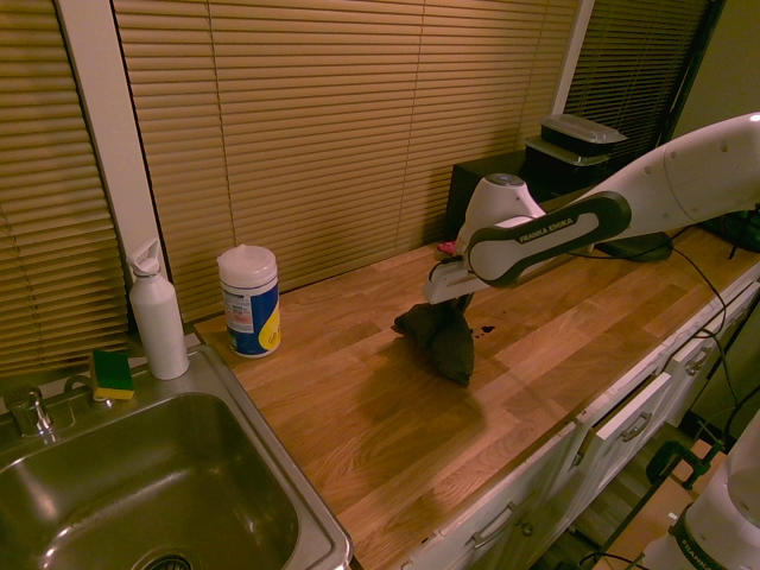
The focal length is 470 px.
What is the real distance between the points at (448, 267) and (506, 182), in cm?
18.7
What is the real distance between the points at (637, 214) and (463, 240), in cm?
31.7
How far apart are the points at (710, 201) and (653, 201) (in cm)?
5.8
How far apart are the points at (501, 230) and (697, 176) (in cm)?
25.2
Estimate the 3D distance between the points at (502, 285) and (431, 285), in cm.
17.5
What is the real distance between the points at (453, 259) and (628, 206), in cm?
33.5
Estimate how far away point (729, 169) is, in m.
0.525
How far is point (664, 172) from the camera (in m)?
0.575
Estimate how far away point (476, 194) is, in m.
0.814
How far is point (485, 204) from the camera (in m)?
0.802
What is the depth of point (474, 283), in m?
0.937
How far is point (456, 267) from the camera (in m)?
0.886
